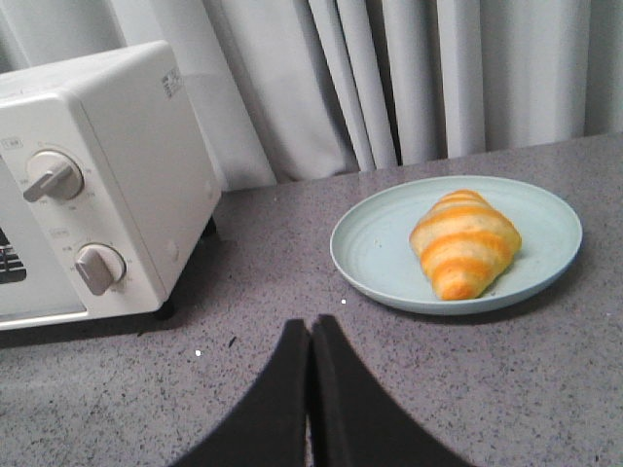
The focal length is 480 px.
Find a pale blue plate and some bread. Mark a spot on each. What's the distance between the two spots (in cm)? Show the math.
Pale blue plate: at (373, 255), depth ≈ 43.9 cm
Bread: at (463, 240), depth ≈ 35.9 cm
Difference in the image plane ≈ 6.0 cm
Depth difference = 43.9 - 35.9 = 8.0 cm
Straight-line distance = √(difference in the image plane² + depth difference²) = √(6.0² + 8.0²) = 10.0 cm
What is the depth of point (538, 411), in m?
0.273
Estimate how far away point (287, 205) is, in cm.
57.5
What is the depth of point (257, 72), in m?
0.605
